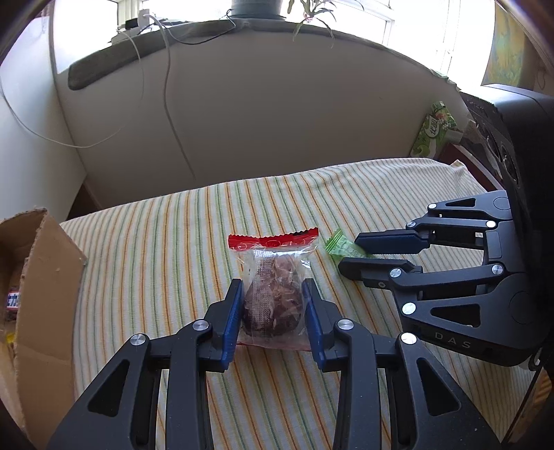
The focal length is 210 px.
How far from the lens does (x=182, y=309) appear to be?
0.12 meters

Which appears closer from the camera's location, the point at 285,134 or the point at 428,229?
the point at 428,229

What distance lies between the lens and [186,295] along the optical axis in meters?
0.13

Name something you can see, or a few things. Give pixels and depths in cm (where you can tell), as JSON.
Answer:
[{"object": "cardboard box", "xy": [45, 277]}, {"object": "red-topped snack bag", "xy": [273, 294], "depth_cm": 10.0}]

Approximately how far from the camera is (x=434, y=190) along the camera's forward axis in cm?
22.3

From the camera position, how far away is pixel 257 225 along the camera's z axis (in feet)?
0.56

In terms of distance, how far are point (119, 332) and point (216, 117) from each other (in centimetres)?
47.8

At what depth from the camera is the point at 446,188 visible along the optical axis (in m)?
0.23

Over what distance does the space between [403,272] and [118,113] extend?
0.57 metres

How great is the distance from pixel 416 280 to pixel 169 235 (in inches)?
6.90

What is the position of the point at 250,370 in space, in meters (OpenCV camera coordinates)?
(-0.013, 0.083, 0.105)

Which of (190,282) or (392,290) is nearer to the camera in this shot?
(392,290)

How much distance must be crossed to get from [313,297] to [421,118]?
2.990 feet

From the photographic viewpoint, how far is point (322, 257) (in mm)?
157

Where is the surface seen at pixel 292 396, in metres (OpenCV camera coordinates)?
(0.011, 0.097, 0.096)

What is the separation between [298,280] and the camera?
10.5cm

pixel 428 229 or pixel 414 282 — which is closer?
pixel 414 282

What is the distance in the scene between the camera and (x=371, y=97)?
0.51m
